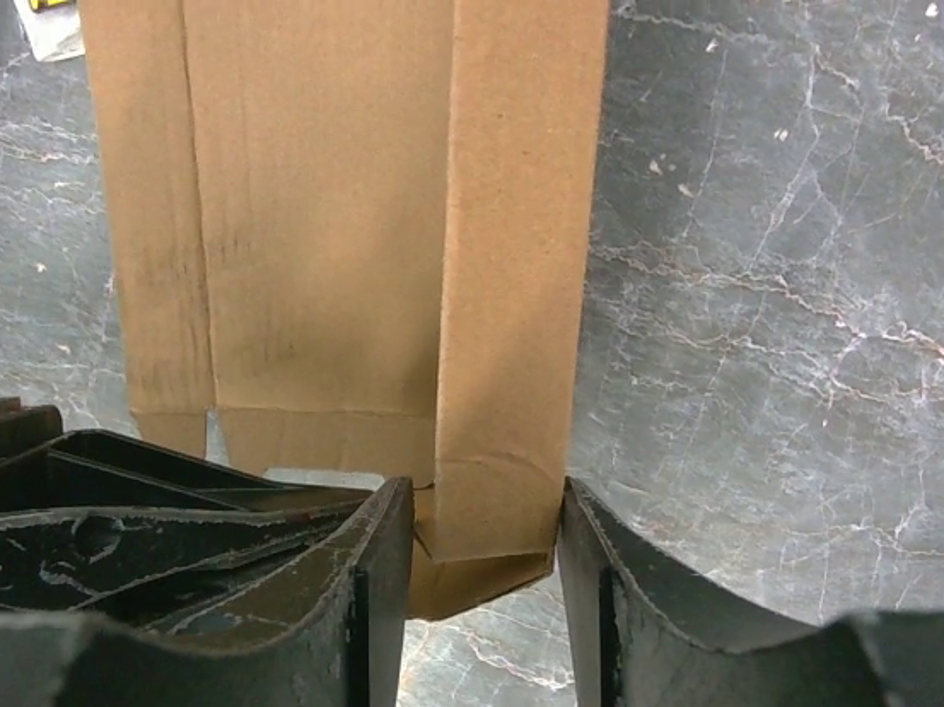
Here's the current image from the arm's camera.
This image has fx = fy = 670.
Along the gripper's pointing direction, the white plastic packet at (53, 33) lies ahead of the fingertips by 0.12 m.
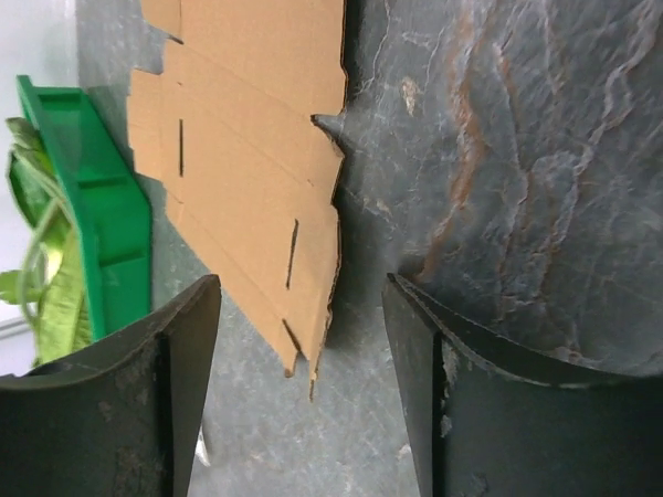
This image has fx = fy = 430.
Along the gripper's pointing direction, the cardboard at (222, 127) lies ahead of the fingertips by 0.11 m.
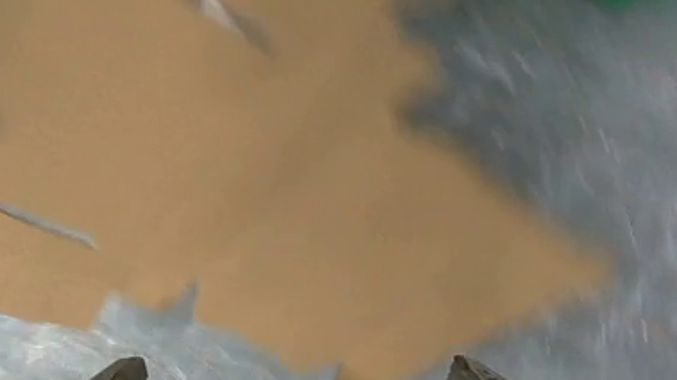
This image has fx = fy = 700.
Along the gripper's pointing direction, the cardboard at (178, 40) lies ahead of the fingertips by 0.10 m.
